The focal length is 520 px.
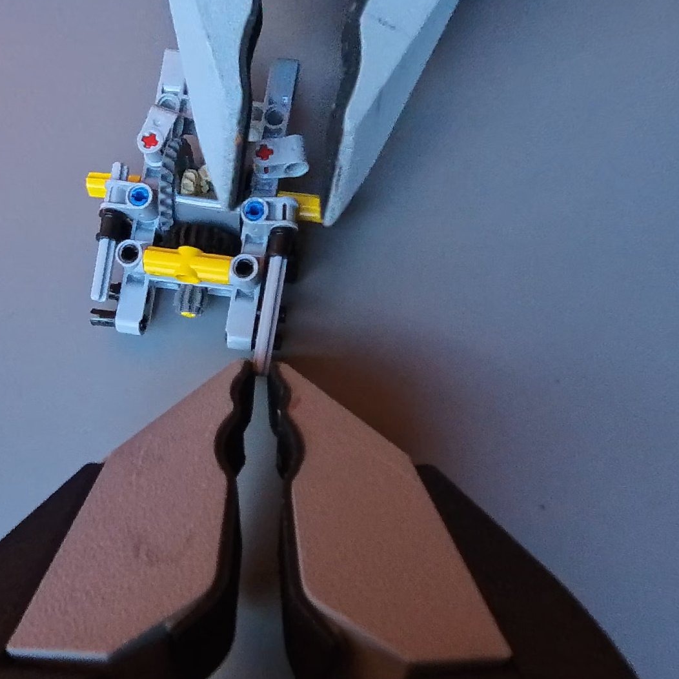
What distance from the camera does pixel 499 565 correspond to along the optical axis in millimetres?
76

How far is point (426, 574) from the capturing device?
7.3cm

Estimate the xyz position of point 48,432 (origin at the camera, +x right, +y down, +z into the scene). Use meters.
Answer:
(-0.087, 0.028, 0.141)

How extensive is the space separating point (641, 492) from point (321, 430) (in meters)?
0.10

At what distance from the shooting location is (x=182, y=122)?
15.4cm

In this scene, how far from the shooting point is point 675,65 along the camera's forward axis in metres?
0.20

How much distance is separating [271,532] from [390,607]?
7.6 centimetres

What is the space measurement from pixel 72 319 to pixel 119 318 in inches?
0.88

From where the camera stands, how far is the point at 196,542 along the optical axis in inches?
2.88

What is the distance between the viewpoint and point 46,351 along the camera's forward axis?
150 mm

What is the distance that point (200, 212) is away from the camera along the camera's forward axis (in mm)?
150

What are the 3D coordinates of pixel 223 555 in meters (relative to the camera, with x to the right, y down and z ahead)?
(-0.018, 0.033, 0.072)

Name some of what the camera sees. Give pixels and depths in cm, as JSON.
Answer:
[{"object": "grey counter", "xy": [583, 333], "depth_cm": 16.6}, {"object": "thin grey axle", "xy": [273, 306], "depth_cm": 14.2}, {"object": "small brick assembly", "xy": [190, 239], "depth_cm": 14.9}]

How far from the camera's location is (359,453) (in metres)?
0.10
